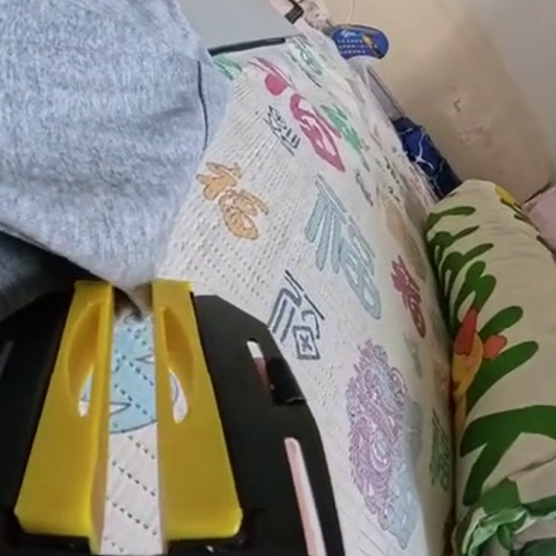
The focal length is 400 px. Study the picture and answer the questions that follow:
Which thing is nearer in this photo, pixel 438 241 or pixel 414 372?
pixel 414 372

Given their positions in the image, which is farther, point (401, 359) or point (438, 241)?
point (438, 241)

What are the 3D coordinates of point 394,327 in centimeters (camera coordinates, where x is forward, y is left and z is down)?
(64.6, -19.0, 7.6)

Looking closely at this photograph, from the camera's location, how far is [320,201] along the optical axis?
1.948 feet

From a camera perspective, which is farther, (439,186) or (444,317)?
(439,186)

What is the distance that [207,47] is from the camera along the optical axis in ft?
1.773

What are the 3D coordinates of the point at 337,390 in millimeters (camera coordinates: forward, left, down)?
(406, -64, 112)

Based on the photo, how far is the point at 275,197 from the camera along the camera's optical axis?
1.569ft

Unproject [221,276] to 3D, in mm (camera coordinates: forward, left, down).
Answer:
(330, 46, -1)

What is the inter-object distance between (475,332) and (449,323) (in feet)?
0.545

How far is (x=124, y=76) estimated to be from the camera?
30.5cm

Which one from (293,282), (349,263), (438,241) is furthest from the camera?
(438,241)

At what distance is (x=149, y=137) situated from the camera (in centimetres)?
28.9

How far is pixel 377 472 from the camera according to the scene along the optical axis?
42.3cm

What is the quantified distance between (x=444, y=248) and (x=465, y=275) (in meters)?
0.201

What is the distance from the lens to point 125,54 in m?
0.321

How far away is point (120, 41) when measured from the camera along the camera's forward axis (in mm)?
324

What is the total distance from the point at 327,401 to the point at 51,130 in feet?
1.092

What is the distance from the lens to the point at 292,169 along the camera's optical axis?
0.566 meters

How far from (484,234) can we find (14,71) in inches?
46.00

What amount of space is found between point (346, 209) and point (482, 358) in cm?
40.4

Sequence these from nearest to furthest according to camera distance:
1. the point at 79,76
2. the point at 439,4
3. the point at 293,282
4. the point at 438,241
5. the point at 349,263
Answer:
the point at 79,76, the point at 293,282, the point at 349,263, the point at 438,241, the point at 439,4

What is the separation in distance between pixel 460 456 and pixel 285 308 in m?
0.528
